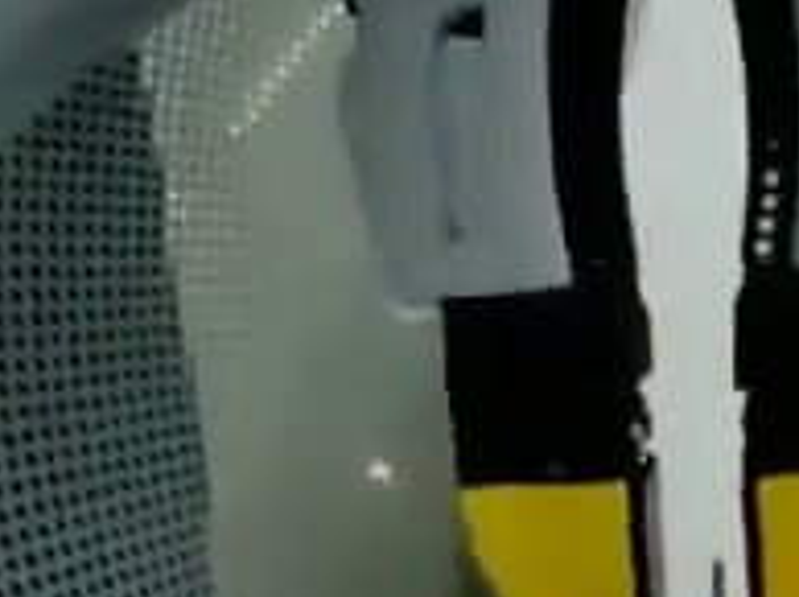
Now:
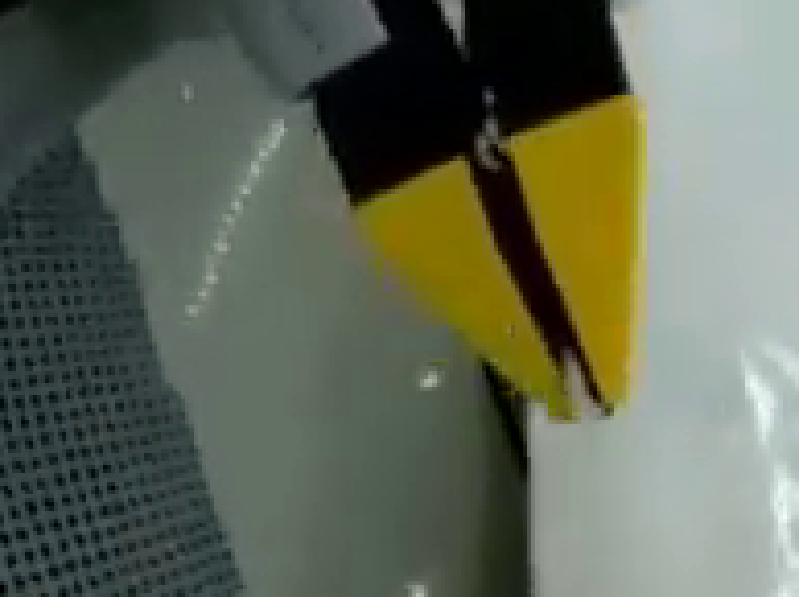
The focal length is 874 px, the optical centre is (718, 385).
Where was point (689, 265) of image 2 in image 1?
hidden
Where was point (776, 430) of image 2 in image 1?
out of view
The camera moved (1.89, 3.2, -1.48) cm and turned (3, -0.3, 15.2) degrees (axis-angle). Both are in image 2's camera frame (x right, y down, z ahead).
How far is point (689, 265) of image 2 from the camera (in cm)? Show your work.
Same point in image 1: hidden, so can't triangulate
Depth by eye: about 31.1 cm
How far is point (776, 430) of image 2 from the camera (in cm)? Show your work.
Same point in image 1: out of view, so can't triangulate
Depth by eye: about 25.9 cm
